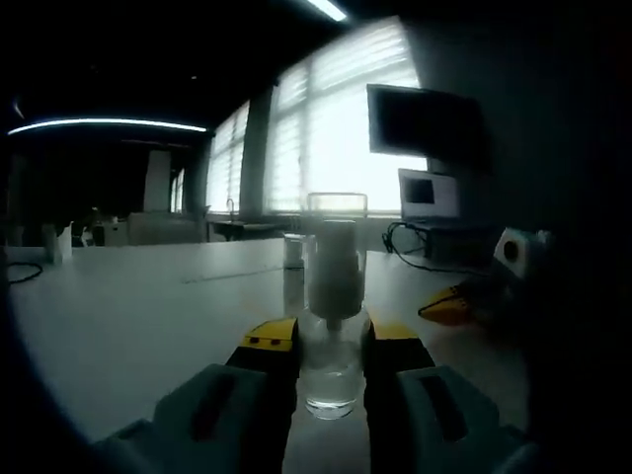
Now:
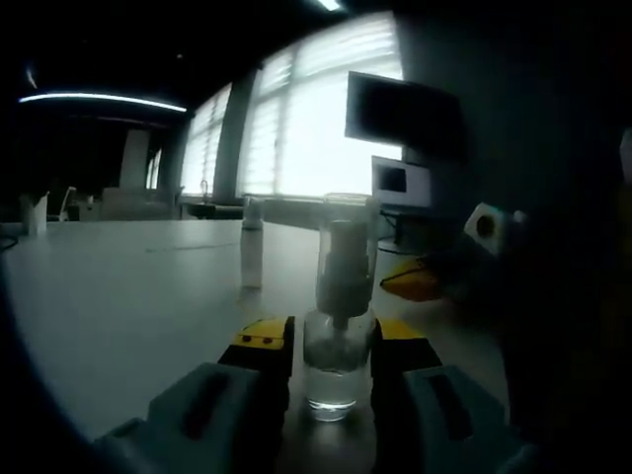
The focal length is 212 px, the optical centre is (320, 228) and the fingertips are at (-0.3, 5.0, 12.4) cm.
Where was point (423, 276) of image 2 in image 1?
[457, 303]
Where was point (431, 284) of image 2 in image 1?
[463, 310]
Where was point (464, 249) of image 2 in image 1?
[494, 274]
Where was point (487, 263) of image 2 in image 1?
[514, 286]
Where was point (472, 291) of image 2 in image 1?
[499, 314]
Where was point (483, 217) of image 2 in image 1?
[509, 242]
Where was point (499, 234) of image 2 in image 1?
[523, 258]
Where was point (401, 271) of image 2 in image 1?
[437, 299]
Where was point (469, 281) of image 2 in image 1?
[497, 305]
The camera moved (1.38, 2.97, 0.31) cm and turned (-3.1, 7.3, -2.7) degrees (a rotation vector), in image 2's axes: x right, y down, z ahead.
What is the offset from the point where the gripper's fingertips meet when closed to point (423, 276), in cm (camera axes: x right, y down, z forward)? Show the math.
Match in image 1: (457, 303)
Lens distortion: too large to triangulate
Estimated depth ≈ 19.6 cm
Right of the camera ≈ 10.6 cm
Down from the camera ≈ 5.0 cm
From the fingertips = (right, down, depth) - fingertips = (10.6, 5.0, 19.6) - (-0.3, 5.0, 12.4) = (10.9, 0.0, 7.2) cm
Between the fingers? no
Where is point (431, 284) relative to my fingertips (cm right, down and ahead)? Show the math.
Match in image 1: (463, 310)
Lens distortion: too large to triangulate
Estimated depth ≈ 18.3 cm
Right of the camera ≈ 10.9 cm
Down from the camera ≈ 5.5 cm
From the fingertips = (right, down, depth) - fingertips = (10.9, 5.5, 18.3) - (-0.3, 5.0, 12.4) = (11.2, 0.5, 5.9) cm
Between the fingers? no
